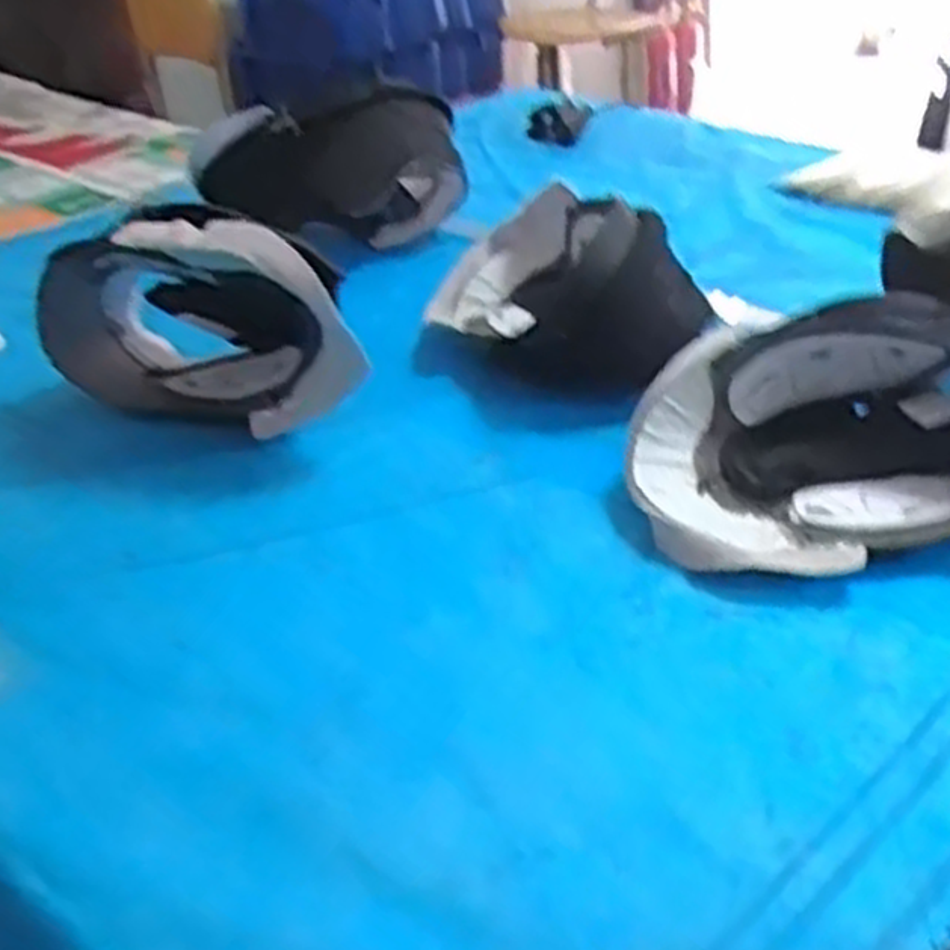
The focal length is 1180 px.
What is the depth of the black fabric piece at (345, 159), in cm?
121.9
